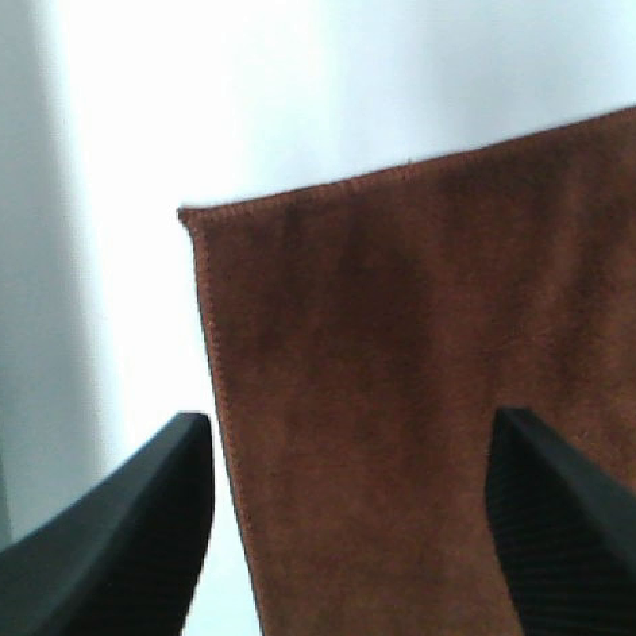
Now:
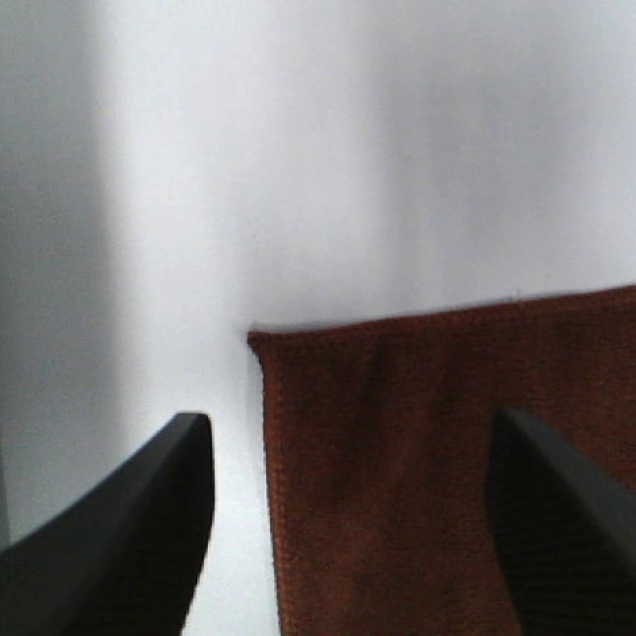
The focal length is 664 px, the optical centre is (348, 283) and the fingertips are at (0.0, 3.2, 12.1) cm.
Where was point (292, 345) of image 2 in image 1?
[215, 217]
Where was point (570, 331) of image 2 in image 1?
[456, 184]
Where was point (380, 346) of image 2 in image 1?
[291, 212]
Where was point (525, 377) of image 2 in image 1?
[419, 229]
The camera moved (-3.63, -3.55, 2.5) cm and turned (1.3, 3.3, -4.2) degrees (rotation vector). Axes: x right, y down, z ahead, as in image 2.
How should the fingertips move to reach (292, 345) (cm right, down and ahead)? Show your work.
Match in image 1: (215, 217)
Lens distortion: small
Without the rotation = (215, 217) rotated by (-1.3, -3.3, 4.2) degrees = (180, 220)
Shift in y = 220 - 345 = -125 px
Pixels from centre = 220 - 283 = -63 px
Depth = (focal length × move down - pixels from centre × move ahead) / shift = (664 × (-3.55) - (-63) × 2.5) / (-125) = (-2357.2 - (-157.5)) / (-125) = -2199.7 / (-125) = 17.6 cm
Right of the camera = (x - centre x) × depth / focal length = (292 - 348) × 17.6 / 664 = -1.5 cm
Down from the camera = (y - centre y) × depth / focal length = (345 - 283) × 17.6 / 664 = 1.6 cm
Offset = (right, down, depth) - fingertips = (-1.5, 1.6, 17.6) - (0.0, 3.2, 12.1) = (-1.5, -1.6, 5.5) cm
Between the fingers? no
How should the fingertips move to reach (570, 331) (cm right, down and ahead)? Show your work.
Match in image 1: (456, 184)
Lens distortion: small
Without the rotation = (456, 184) rotated by (-1.3, -3.3, 4.2) degrees = (423, 207)
Shift in x = 423 - 570 = -147 px
Pixels from centre = 423 - 348 = 75 px
Depth = (focal length × move right - pixels from centre × move ahead) / shift = (664 × (-3.63) - 75 × 2.5) / (-147) = (-2410.32 - 187.5) / (-147) = -2597.82 / (-147) = 17.7 cm
Right of the camera = (x - centre x) × depth / focal length = (570 - 348) × 17.7 / 664 = 5.9 cm
Down from the camera = (y - centre y) × depth / focal length = (331 - 283) × 17.7 / 664 = 1.3 cm
Offset = (right, down, depth) - fingertips = (5.9, 1.3, 17.7) - (0.0, 3.2, 12.1) = (5.9, -1.9, 5.6) cm
Between the fingers? no
